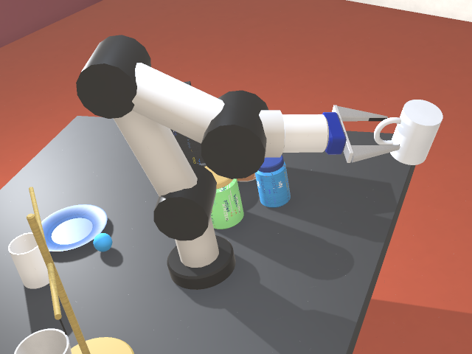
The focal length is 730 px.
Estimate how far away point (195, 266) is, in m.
1.41
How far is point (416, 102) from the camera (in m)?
1.23
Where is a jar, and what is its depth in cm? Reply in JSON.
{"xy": [273, 183], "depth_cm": 154.4}
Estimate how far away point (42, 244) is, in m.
1.11
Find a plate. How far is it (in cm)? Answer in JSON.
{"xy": [73, 226], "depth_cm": 165.0}
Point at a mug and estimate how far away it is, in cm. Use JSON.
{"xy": [412, 131], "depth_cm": 120.2}
